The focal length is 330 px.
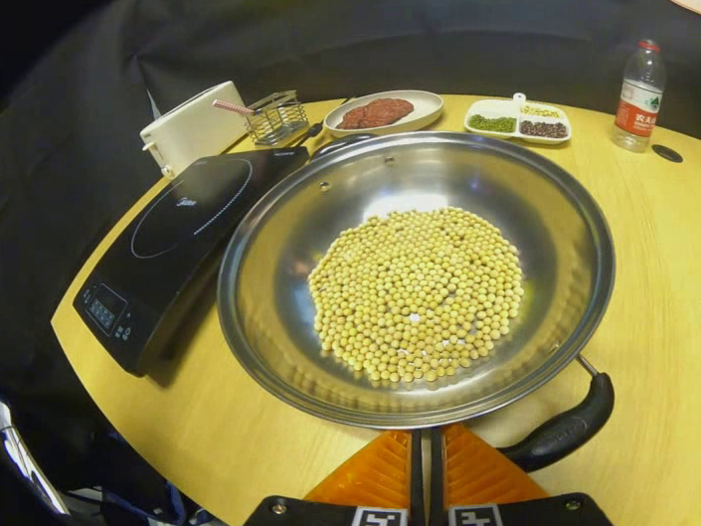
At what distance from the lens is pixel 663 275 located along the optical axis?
0.600 feet

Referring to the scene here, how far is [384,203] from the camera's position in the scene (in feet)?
0.904

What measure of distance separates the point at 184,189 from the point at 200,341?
0.280 meters

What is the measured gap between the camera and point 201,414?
0.788 ft

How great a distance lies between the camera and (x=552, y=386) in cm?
16.5

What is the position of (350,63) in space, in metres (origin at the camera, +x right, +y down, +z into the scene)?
(-0.030, -0.505, 0.585)

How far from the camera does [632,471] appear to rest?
0.321 feet

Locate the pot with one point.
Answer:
(417, 276)

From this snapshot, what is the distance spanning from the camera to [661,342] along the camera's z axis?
14.7 centimetres

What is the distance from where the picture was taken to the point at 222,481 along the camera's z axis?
0.190 m

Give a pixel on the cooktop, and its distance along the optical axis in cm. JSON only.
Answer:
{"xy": [173, 242], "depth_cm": 34.4}

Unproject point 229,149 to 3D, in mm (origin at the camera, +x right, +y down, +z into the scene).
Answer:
(-281, -285, 639)

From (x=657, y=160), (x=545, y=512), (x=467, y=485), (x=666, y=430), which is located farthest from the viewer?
(x=657, y=160)

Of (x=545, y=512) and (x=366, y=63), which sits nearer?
(x=545, y=512)

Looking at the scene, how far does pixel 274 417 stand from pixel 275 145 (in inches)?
19.07

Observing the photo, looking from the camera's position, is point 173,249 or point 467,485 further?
point 173,249

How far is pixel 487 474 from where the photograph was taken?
77 mm

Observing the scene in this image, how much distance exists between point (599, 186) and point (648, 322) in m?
0.209

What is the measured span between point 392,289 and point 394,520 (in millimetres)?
180
